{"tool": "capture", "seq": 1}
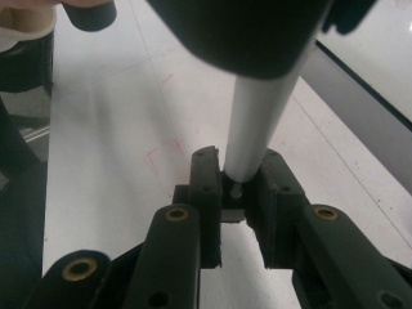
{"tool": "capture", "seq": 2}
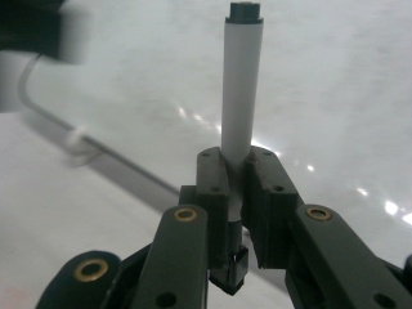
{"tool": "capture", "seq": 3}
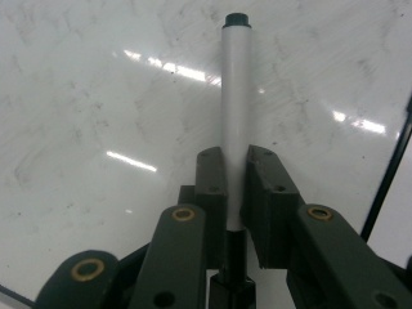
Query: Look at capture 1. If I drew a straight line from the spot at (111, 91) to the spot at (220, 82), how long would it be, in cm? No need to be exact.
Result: 11 centimetres.
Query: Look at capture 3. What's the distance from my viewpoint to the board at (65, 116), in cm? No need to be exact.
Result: 13 centimetres.
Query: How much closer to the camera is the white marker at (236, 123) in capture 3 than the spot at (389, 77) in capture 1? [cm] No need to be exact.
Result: 6 centimetres.
